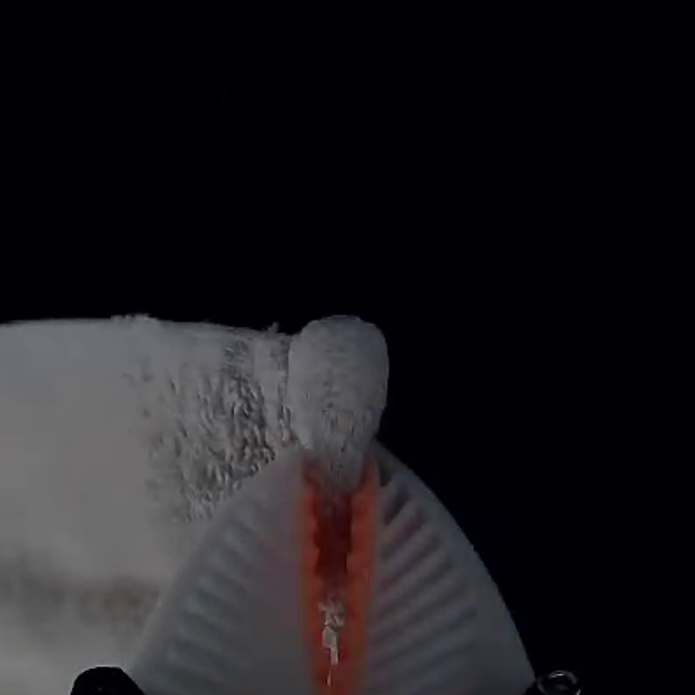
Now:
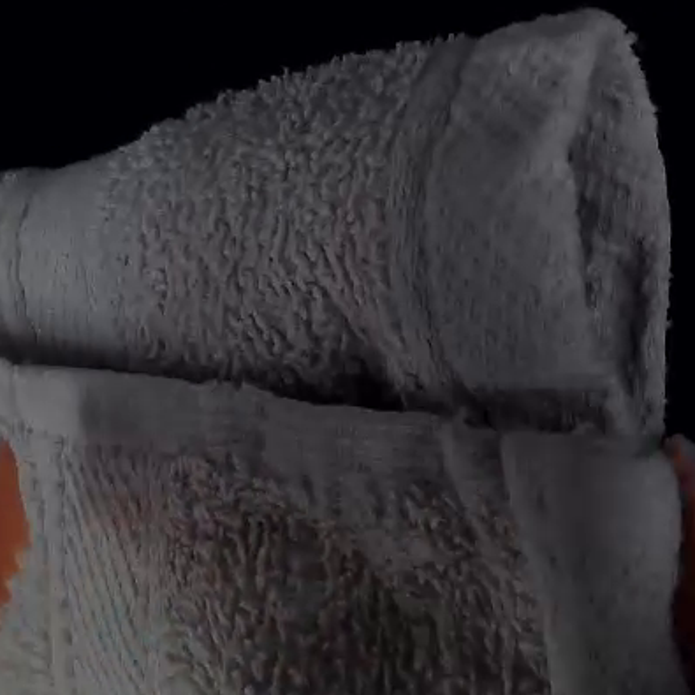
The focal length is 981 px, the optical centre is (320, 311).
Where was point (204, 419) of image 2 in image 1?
out of view
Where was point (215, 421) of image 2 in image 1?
out of view
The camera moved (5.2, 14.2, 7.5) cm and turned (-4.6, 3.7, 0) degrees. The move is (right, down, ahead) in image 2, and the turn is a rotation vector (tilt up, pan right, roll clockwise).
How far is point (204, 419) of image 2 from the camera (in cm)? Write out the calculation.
Same point in image 1: out of view, so can't triangulate
Depth by eye ≈ 12.9 cm
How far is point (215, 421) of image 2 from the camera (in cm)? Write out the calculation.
Same point in image 1: out of view, so can't triangulate
Depth by eye ≈ 12.8 cm
